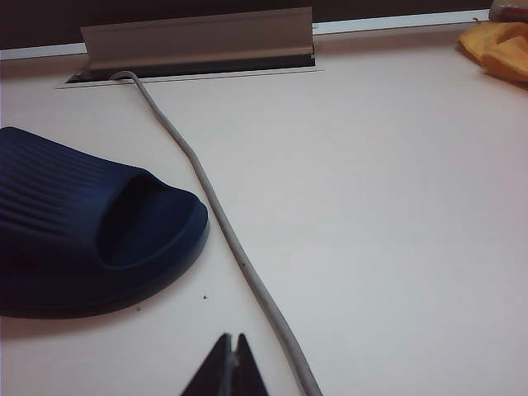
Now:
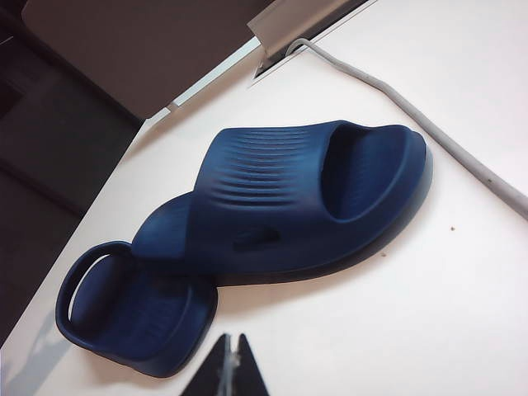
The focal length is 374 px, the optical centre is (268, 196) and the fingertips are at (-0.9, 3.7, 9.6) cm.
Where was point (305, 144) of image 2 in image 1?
[99, 179]
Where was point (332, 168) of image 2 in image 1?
[119, 212]
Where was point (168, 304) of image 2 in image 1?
out of view
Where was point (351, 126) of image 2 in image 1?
[150, 178]
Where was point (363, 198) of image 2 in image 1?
[138, 250]
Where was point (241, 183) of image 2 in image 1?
[9, 195]
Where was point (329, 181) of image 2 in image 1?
[111, 224]
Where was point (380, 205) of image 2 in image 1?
[151, 260]
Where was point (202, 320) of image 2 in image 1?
out of view
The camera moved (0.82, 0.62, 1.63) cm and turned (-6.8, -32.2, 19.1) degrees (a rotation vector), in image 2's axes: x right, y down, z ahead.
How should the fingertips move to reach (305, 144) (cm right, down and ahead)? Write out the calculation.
Match in image 1: (99, 179)
Lens distortion: small
With the camera's turn undone = (99, 179) rotated by (6.8, 32.2, -19.1) degrees = (312, 155)
Parallax in y = 155 − 144 = 11 px
Pixels from centre = 155 − 196 = -41 px
Depth = (focal length × move down − pixels from centre × move ahead) / parallax = (374 × 0.62 − (-41) × 1.63) / 11 = (231.88 − (-66.83)) / 11 = 298.71 / 11 = 27.2 cm
Right of the camera = (x − centre x) × depth / focal length = (305 − 268) × 27.2 / 374 = 2.7 cm
Down from the camera = (y − centre y) × depth / focal length = (144 − 196) × 27.2 / 374 = -3.8 cm
Offset = (right, down, depth) − fingertips = (2.7, -3.8, 27.2) − (-0.9, 3.7, 9.6) = (3.6, -7.5, 17.6) cm
Would closing now pinch that exact spot? no
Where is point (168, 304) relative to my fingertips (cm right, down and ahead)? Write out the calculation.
Match in image 1: out of view, so can't triangulate
Depth by eye ≈ 32.9 cm
Right of the camera = (x − centre x) × depth / focal length = (168 − 268) × 32.9 / 374 = -8.8 cm
Down from the camera = (y − centre y) × depth / focal length = (304 − 196) × 32.9 / 374 = 9.5 cm
Offset = (right, down, depth) − fingertips = (-8.8, 9.5, 32.9) − (-0.9, 3.7, 9.6) = (-7.9, 5.8, 23.3) cm
Would closing now pinch that exact spot? no
